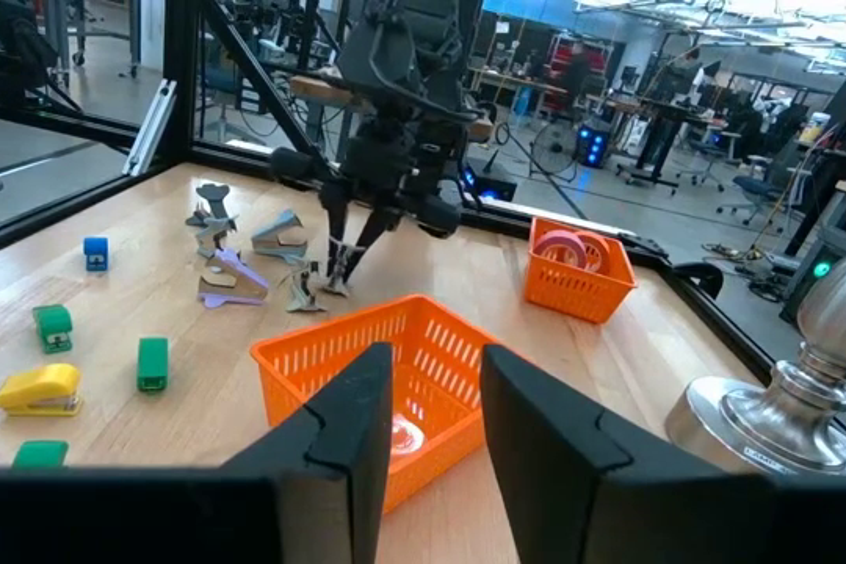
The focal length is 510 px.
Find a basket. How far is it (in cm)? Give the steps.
Position in the image: (572, 290)
Edges: (529, 259), (632, 289)
Size in the image = √((632 - 529)² + (289 - 259)²) = 107 px
Physical size ≈ 10.4 cm
Distance from the camera = focal length × physical size / size in the image = 510 × 10.4 / 107 = 49.6 cm
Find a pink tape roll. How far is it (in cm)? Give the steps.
Position in the image: (558, 245)
Edges: (539, 239), (584, 252)
Size in the image = √((584 - 539)² + (252 - 239)²) = 47 px
Physical size ≈ 5.5 cm
Distance from the camera = focal length × physical size / size in the image = 510 × 5.5 / 47 = 59.7 cm
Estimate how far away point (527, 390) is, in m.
0.080
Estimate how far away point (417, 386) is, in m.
0.375
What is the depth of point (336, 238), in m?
0.478
